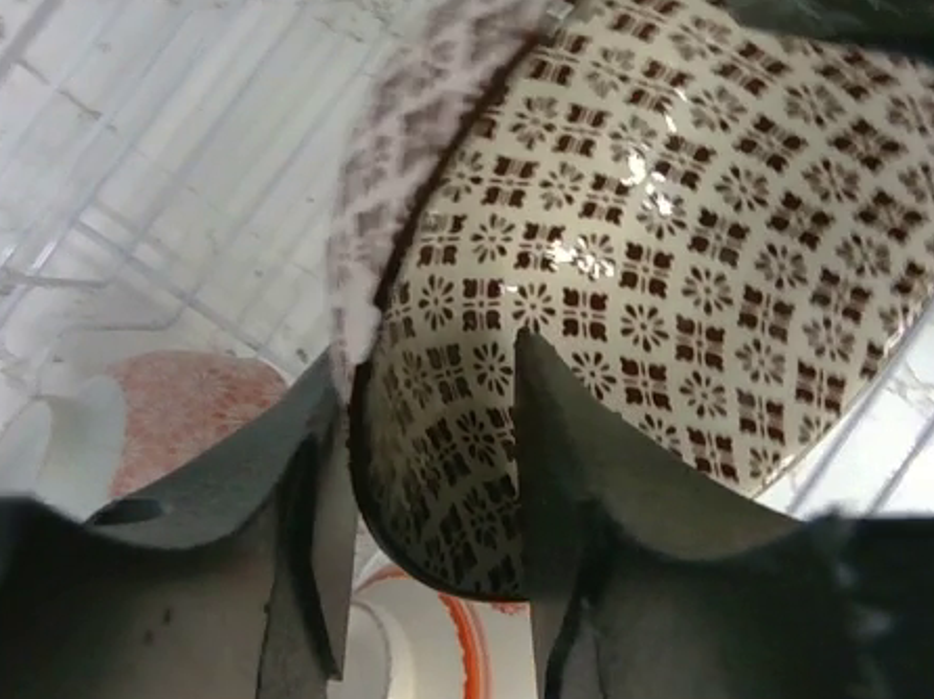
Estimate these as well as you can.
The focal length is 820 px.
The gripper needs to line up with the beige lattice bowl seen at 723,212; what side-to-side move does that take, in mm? 57 right
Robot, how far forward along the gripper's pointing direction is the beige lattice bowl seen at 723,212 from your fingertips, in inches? 1.2
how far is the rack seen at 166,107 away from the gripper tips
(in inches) 8.4
